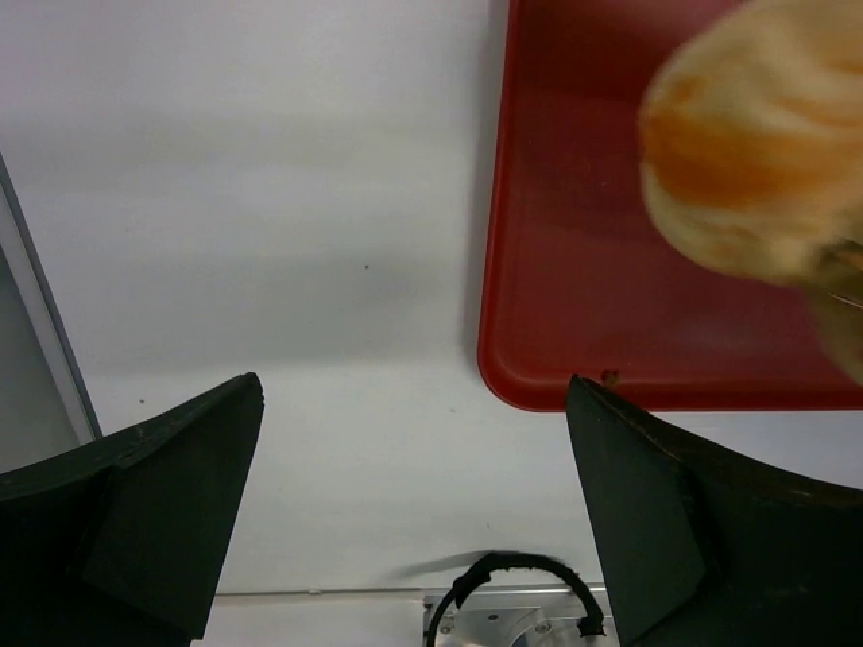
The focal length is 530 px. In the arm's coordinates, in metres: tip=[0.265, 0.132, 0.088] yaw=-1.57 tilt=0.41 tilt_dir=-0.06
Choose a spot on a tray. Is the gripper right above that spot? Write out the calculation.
Tray: at (588, 295)
Where the gripper would land: (413, 278)
Gap right in the picture: about 0.077 m
Gap up in the picture: about -0.010 m
Picture right, in the arm's axes = (cos(yaw), sin(yaw)) = (cos(-1.57), sin(-1.57)) = (0.001, -1.000)
Picture up, in the arm's axes = (-sin(yaw), cos(yaw)) = (1.000, 0.001)
Move = gap right * picture right + gap up * picture up = 0.077 * (0.001, -1.000) + (-0.010) * (1.000, 0.001) = (-0.010, -0.077) m
New position = tip + move = (0.265, 0.132) + (-0.010, -0.077) = (0.255, 0.055) m
Distance to move = sqrt((-0.010)^2 + (-0.077)^2) = 0.078 m
Lined up (within 0.02 m)? 0.078 >= 0.02, so no
